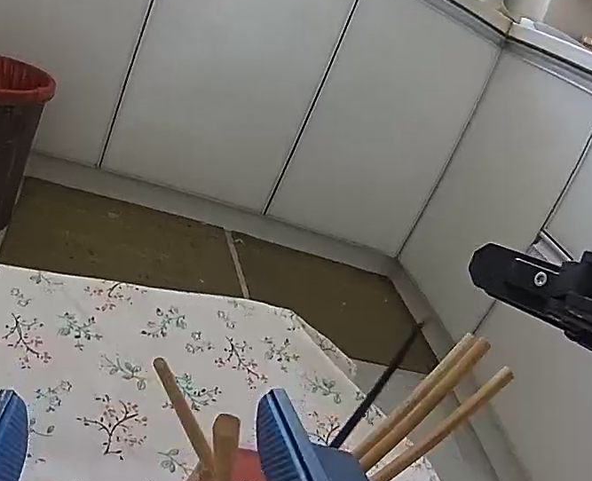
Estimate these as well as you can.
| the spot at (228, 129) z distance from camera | 119.4cm |
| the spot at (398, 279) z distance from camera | 150.1cm |
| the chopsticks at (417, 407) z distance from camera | 28.7cm |
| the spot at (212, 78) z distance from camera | 112.3cm |
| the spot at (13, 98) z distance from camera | 77.1cm |
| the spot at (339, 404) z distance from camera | 52.8cm |
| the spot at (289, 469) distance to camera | 9.8cm |
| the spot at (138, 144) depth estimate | 116.2cm |
